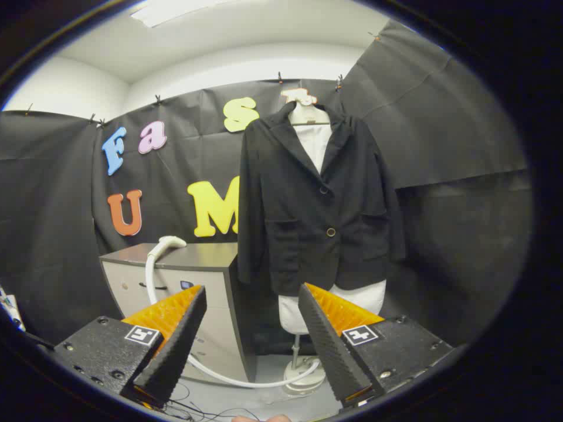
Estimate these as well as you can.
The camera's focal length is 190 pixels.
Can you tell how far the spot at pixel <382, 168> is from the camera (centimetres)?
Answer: 51
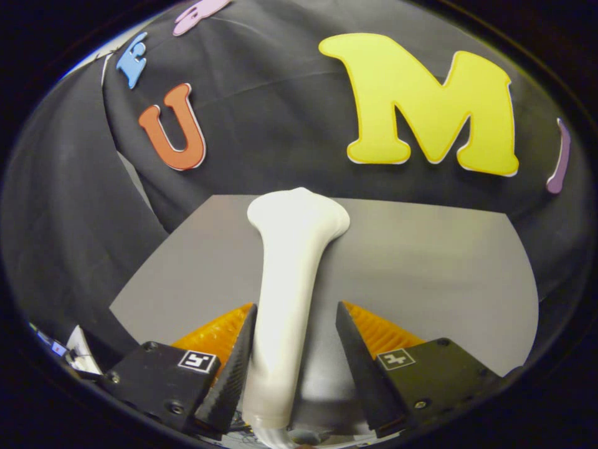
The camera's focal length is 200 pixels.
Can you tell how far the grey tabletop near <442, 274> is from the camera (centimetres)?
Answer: 15
